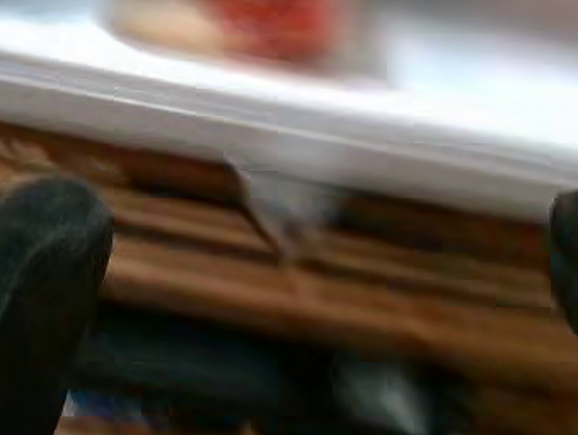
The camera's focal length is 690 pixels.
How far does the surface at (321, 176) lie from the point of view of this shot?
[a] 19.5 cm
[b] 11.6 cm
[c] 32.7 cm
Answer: c
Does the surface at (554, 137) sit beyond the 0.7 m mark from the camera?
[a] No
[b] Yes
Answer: a
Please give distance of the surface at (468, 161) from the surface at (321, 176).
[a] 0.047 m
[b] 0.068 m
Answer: b
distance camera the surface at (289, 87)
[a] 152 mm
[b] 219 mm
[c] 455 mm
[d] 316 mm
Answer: d
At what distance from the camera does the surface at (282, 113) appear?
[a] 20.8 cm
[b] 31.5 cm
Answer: b
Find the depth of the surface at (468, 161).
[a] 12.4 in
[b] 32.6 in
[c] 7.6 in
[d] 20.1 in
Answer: a
